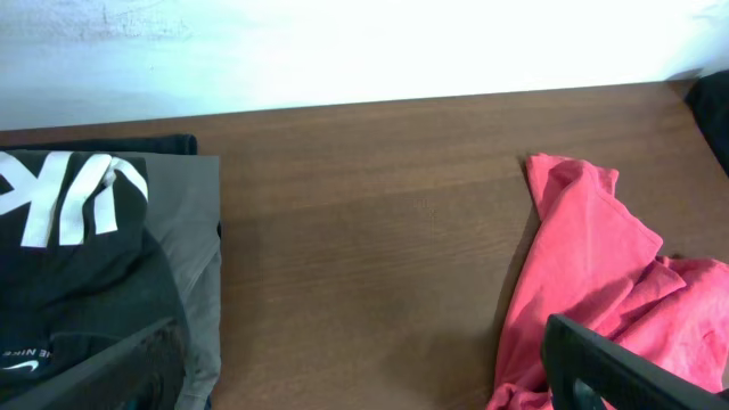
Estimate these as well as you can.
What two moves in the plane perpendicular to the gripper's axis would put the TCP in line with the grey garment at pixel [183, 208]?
left by 16cm / down by 8cm
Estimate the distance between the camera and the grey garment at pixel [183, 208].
33cm
